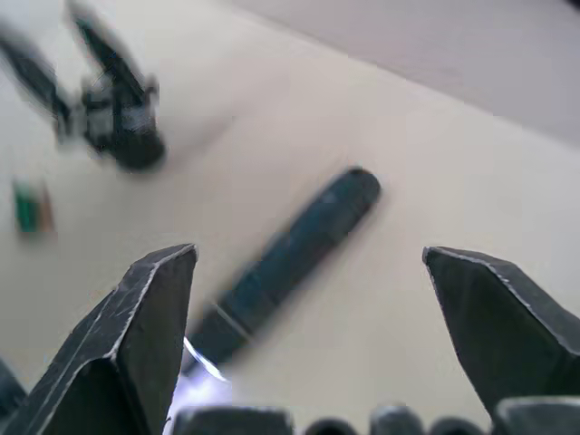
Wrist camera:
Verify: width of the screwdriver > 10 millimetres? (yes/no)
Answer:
yes
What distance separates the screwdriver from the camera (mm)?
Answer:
Somewhere near 234 millimetres.
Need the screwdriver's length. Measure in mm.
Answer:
Estimated 163 millimetres.
